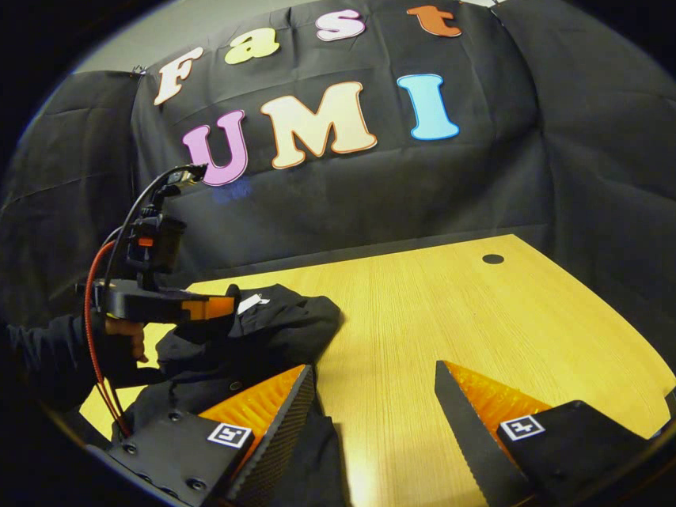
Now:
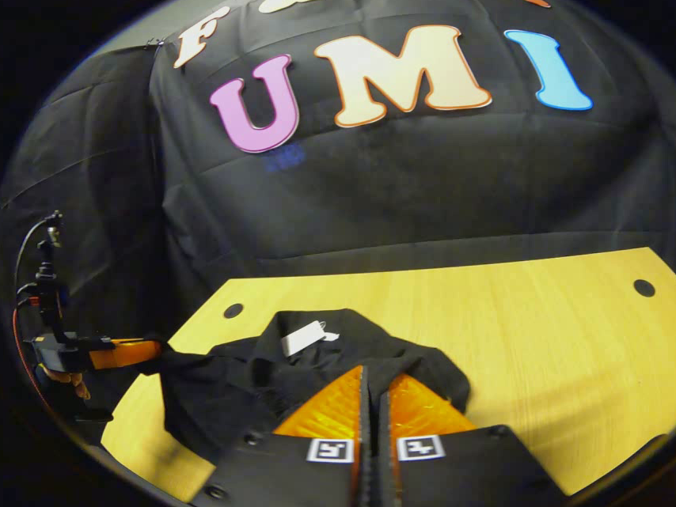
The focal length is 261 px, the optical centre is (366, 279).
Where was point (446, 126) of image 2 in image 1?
[346, 164]
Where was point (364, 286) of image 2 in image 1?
[287, 276]
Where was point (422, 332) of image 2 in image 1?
[318, 293]
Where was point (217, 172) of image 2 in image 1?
[184, 199]
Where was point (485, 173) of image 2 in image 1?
[375, 196]
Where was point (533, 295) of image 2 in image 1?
[396, 268]
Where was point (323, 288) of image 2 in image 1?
[260, 280]
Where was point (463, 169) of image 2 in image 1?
[358, 194]
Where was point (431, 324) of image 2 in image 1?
[325, 292]
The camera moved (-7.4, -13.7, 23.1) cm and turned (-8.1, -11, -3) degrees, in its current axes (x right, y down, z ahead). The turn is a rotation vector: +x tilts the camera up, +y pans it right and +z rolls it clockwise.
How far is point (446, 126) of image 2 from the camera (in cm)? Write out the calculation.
Same point in image 1: (346, 164)
Lens distortion: too large to triangulate
Depth by eye ≈ 45.5 cm
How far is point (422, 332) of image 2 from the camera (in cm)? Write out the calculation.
Same point in image 1: (318, 293)
Lens distortion: too large to triangulate
Depth by eye ≈ 36.2 cm
